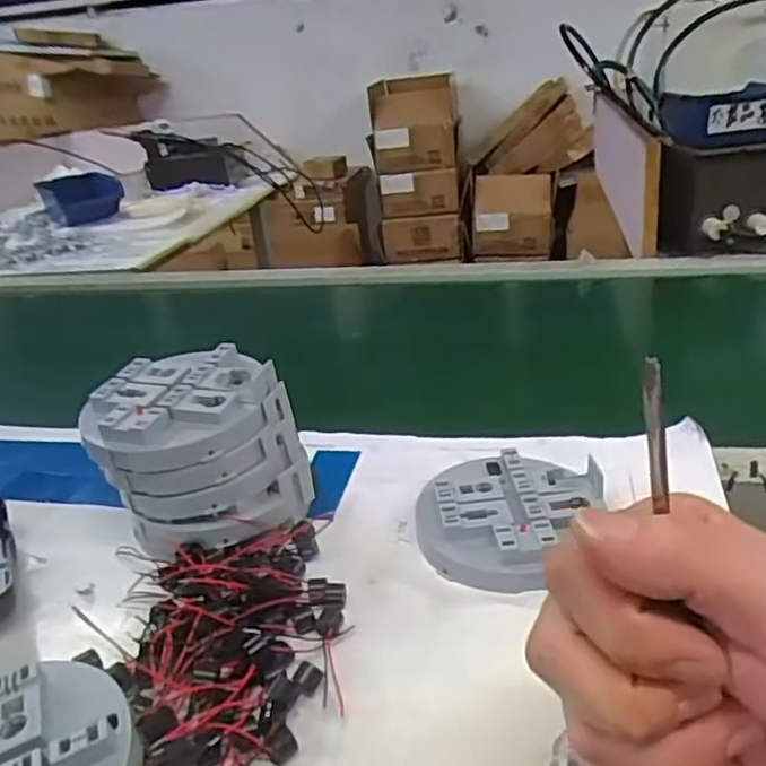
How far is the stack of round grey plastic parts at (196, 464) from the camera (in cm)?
42.6
